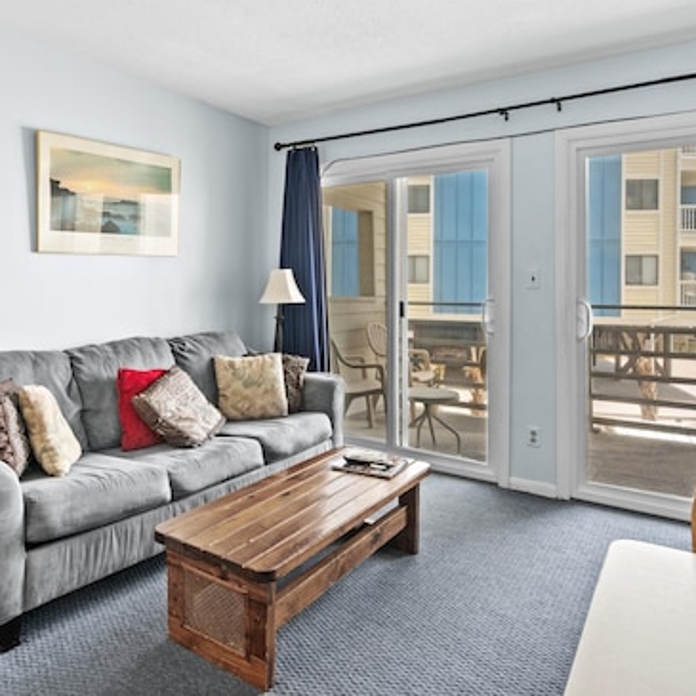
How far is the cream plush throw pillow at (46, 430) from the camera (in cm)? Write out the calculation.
Edges: (23, 386), (69, 472)
Real span ~ 41.7 cm
Span in pixels = sqrt((69 - 23)**2 + (472 - 386)**2) = 98 px
Focal length ~ 590 px
Depth = focal length * real span / span in pixels = 590 * 41.7 / 98 = 251.1 cm
